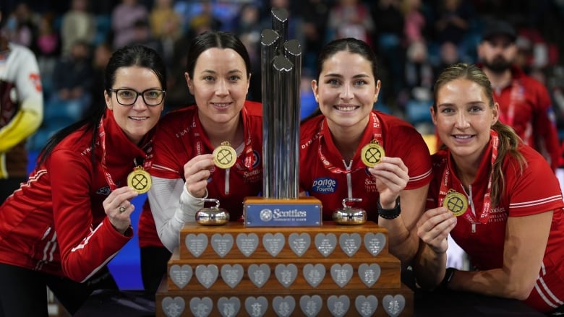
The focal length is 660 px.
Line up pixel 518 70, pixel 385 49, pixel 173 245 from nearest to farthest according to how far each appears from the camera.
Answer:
pixel 173 245 → pixel 518 70 → pixel 385 49

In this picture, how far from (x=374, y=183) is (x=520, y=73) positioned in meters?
2.49

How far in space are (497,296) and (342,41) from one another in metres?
1.10

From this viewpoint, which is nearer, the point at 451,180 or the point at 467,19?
the point at 451,180

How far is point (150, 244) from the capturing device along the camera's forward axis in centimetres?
291

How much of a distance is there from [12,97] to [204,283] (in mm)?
2406

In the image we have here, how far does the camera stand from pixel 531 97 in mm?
4500

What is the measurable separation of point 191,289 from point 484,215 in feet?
3.55

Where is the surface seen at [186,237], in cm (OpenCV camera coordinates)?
(-30, 25, 208)

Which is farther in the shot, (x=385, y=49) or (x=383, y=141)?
(x=385, y=49)

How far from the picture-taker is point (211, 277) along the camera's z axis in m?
2.09

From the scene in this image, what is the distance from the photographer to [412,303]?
7.00 feet

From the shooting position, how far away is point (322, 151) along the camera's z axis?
2.60m

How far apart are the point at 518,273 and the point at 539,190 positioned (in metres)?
0.31

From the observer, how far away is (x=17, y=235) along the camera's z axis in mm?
2641

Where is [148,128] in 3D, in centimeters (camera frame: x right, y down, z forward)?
(-52, -12, 257)

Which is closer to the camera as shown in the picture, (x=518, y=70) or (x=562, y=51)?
(x=518, y=70)

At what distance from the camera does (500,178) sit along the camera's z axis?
94.8 inches

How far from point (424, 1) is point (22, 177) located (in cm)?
785

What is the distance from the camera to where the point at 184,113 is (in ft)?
8.94

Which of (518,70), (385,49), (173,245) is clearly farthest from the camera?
(385,49)

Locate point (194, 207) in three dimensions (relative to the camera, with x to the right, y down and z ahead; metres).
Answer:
(-0.30, 0.17, 2.28)

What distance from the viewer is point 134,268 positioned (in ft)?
13.1
